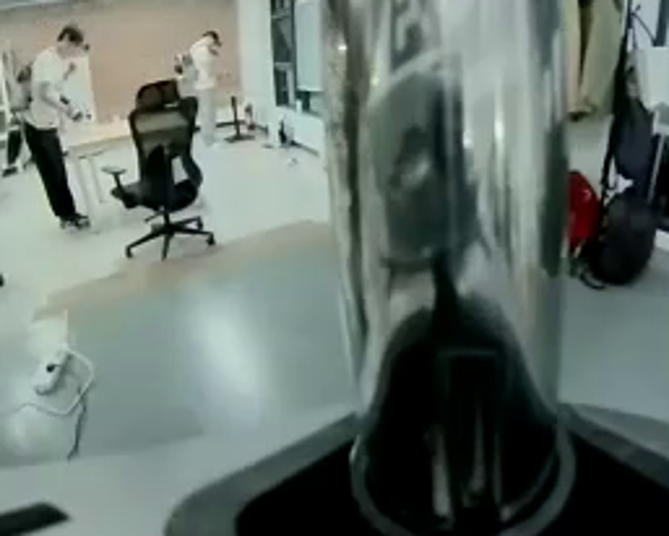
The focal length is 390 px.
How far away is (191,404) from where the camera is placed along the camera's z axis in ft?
4.58

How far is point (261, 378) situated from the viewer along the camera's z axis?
144.7cm

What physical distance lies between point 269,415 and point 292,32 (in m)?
5.59

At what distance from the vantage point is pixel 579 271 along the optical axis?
5.497 ft

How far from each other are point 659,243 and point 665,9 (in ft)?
4.58

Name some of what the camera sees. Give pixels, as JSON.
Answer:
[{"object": "chrome wand", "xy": [449, 152]}]

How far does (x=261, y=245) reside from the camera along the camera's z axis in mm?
2493

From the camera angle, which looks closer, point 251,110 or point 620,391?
point 620,391

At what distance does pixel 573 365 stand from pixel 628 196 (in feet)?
2.91

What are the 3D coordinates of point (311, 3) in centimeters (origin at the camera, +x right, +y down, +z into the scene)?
(-51.2, -348.5, 467.8)

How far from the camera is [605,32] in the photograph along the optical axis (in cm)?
114.3

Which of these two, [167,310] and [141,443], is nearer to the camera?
[141,443]

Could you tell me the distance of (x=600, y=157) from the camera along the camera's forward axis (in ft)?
5.62

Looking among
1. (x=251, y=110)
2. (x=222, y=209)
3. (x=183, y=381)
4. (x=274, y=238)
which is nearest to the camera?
(x=183, y=381)

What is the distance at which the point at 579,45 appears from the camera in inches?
49.50

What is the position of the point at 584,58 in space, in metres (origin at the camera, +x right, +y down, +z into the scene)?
(1.007, -0.882, 1.249)

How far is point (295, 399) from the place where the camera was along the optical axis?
4.390 ft

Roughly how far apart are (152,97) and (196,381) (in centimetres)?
179.6
